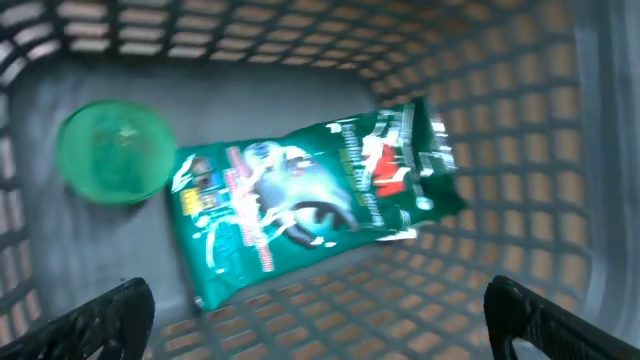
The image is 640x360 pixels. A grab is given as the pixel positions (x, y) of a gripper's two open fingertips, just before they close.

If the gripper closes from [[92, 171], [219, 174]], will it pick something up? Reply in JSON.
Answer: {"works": false, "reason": "finger_hits_object"}

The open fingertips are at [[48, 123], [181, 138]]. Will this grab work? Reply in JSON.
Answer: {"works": true}

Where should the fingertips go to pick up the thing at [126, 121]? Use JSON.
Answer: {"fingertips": [[41, 154], [183, 160]]}

